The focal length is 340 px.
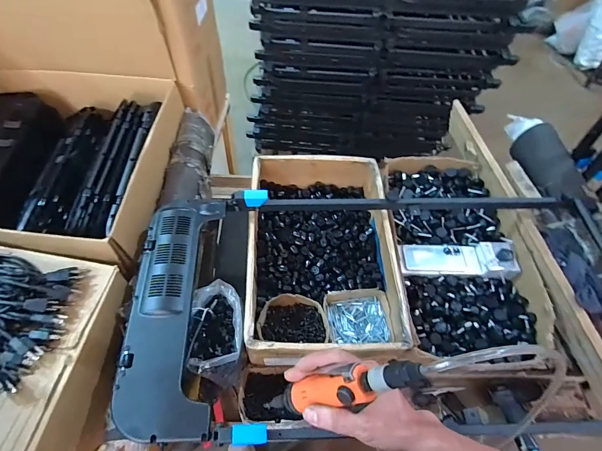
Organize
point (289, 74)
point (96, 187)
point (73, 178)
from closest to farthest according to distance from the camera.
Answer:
1. point (96, 187)
2. point (73, 178)
3. point (289, 74)

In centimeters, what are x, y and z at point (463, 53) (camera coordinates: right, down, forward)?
(87.3, -93.2, 190.8)

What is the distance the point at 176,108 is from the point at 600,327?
46.09 inches

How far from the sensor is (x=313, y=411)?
0.40 metres

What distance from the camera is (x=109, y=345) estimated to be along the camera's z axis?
682 millimetres

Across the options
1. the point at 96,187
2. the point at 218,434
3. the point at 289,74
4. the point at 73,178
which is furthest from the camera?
the point at 289,74

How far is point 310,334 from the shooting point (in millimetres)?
821

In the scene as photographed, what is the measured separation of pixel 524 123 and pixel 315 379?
44.26 inches

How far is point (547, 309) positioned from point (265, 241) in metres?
0.68

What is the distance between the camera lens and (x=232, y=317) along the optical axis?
739 mm

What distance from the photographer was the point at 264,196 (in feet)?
2.64

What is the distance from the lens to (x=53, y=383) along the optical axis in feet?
1.85

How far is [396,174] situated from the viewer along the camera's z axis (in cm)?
106.2

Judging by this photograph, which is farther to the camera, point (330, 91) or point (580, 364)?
point (330, 91)

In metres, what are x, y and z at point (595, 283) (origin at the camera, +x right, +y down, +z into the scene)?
(0.652, 0.129, 0.800)

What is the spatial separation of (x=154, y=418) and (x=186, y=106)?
0.84m

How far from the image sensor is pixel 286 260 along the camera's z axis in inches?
36.41

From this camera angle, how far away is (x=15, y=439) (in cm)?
52.3

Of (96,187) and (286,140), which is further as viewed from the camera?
(286,140)

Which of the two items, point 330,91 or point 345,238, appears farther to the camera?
point 330,91

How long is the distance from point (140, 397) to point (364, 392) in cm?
41.6

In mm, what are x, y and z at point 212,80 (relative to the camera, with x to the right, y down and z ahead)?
(-315, -511, 1197)

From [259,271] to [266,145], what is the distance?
4.341 feet
